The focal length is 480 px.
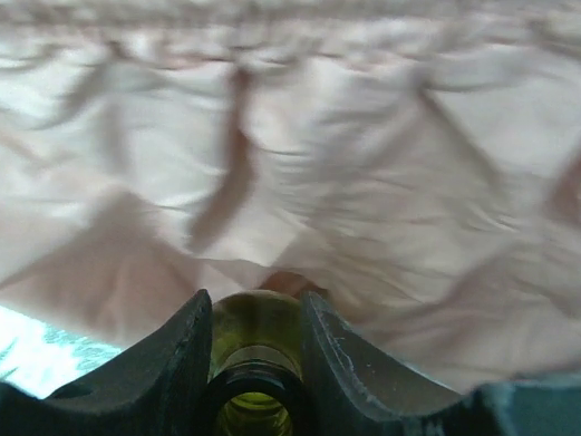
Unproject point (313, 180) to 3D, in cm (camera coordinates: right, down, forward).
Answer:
(0.8, -1.4, 17.9)

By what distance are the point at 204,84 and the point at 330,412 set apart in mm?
90

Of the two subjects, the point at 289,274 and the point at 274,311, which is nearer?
the point at 274,311

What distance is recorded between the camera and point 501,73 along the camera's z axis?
137 millimetres

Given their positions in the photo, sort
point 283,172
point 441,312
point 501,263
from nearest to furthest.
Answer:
point 283,172
point 501,263
point 441,312

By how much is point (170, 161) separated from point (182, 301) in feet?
0.73

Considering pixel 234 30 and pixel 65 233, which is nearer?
pixel 234 30

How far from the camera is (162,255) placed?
361mm

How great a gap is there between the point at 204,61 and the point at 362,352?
0.274 feet

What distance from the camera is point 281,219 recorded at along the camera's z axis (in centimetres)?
26.9

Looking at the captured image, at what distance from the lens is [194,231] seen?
0.820ft

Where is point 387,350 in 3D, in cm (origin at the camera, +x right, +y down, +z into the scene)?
(8.0, 11.1, 40.3)

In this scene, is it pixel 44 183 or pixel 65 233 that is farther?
pixel 65 233

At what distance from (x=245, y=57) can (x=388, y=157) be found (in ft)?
0.23

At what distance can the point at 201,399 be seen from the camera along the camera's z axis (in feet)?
0.33

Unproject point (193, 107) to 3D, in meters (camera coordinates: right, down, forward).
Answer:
(-0.029, -0.033, 0.143)

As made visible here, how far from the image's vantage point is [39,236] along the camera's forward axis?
21.1 cm

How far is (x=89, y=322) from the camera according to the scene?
290 millimetres

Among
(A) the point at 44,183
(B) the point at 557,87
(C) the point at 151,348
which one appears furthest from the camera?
(A) the point at 44,183

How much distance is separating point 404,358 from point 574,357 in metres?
0.15

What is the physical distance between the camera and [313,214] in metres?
0.21

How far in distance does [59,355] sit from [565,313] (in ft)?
1.47

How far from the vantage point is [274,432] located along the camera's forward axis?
0.347 feet
